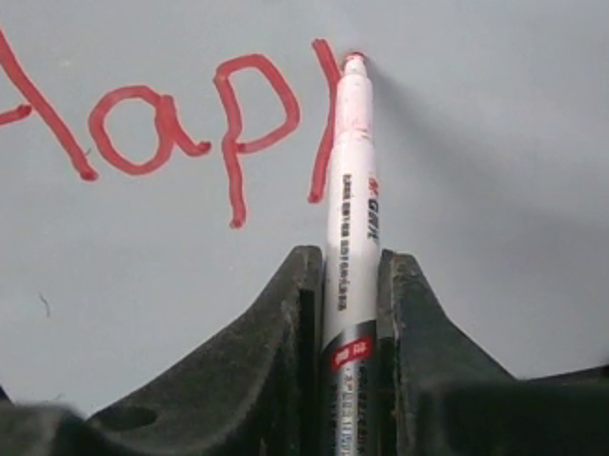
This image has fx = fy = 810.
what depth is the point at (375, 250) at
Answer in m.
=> I'd say 0.145 m.
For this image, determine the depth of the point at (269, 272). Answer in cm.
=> 23.4 cm or so.
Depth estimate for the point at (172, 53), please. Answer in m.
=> The camera is 0.185 m from the point at (172, 53).
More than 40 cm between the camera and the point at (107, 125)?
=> No
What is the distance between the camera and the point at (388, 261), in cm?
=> The camera is 14.2 cm from the point at (388, 261).
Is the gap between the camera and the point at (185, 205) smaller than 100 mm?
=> No
